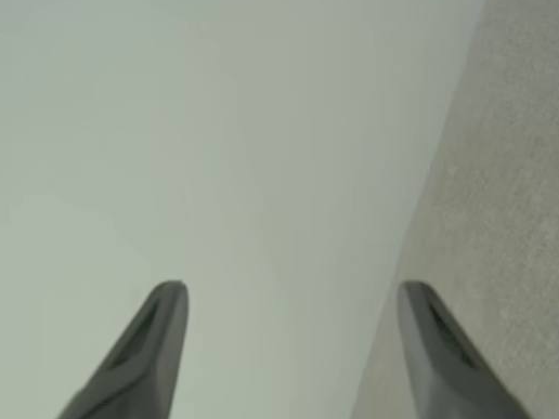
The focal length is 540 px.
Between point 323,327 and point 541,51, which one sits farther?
point 323,327

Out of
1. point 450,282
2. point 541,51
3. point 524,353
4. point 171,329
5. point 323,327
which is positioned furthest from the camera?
point 323,327

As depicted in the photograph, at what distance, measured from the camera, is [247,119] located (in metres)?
0.625

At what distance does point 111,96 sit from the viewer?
61.2 cm

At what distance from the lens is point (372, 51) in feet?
1.941

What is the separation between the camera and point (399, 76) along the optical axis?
603 millimetres

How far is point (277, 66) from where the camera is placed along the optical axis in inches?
23.56

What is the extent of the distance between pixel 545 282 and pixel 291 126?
430mm

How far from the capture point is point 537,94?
26.9cm

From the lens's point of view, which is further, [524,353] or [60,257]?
[60,257]

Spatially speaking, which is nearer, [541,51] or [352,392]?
[541,51]

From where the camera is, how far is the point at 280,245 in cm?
70.0

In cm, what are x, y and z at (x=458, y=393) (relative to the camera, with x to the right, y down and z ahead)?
(2.7, 2.8, 7.6)

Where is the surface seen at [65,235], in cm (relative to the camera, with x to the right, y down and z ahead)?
(-28.0, 3.4, 69.1)

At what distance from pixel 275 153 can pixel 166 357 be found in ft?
1.841

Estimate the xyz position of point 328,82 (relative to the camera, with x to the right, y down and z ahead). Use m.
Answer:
(0.055, -0.140, 0.606)

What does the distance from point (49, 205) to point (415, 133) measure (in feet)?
1.511

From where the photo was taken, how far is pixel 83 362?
786 millimetres

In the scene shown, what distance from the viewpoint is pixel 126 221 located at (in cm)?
68.2

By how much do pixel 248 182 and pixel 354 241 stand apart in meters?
0.162

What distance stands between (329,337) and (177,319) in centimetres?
70.1

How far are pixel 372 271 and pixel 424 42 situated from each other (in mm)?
296

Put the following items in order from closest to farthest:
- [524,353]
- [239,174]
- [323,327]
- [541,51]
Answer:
[524,353] < [541,51] < [239,174] < [323,327]
